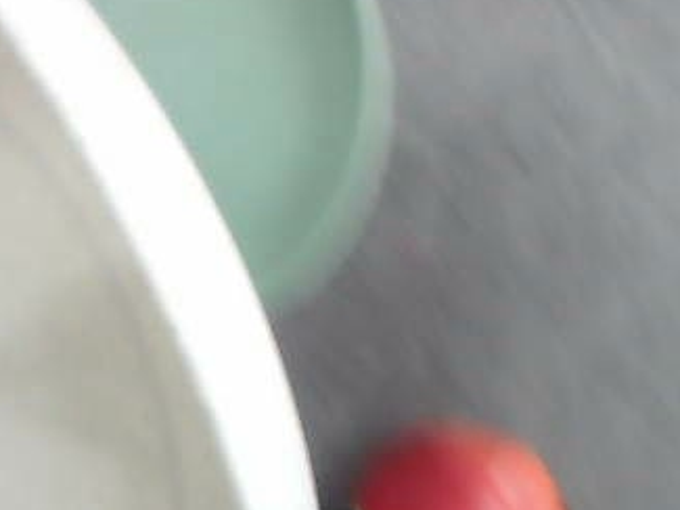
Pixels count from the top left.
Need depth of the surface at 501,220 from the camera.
The surface at 501,220 appears at a camera distance of 49.5 cm.
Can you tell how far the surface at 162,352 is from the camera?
The surface at 162,352 has a depth from the camera of 12.5 cm.
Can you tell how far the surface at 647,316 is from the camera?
Along the camera's viewing axis, the surface at 647,316 is 48.9 cm out.
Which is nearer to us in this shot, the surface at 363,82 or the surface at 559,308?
Of the surface at 363,82 and the surface at 559,308, nearest the camera position is the surface at 363,82.
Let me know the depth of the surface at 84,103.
Relative to the camera, the surface at 84,103 sits at a depth of 8.1 cm.
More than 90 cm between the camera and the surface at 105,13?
no
